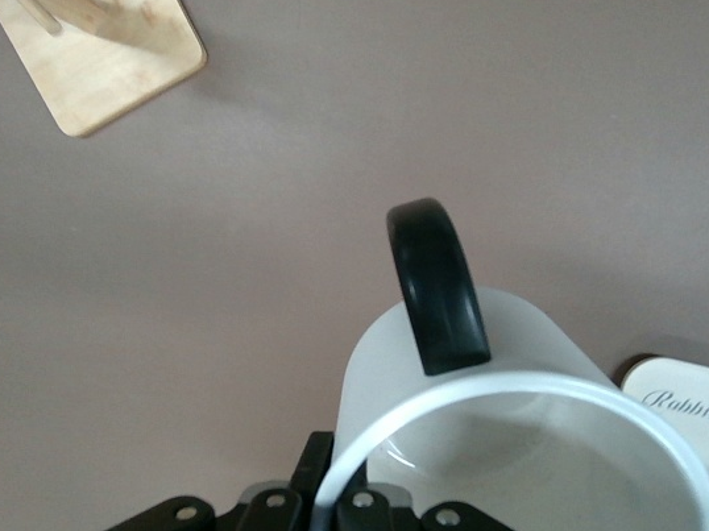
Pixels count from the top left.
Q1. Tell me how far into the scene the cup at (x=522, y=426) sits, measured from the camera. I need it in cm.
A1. 19.3 cm

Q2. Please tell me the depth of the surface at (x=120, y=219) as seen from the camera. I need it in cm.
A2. 51.9 cm

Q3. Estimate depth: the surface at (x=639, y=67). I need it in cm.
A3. 45.6 cm

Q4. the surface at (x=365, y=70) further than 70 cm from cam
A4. No

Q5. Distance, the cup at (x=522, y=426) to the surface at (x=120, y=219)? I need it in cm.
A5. 45.6 cm

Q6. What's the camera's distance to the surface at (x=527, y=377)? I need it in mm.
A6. 104 mm

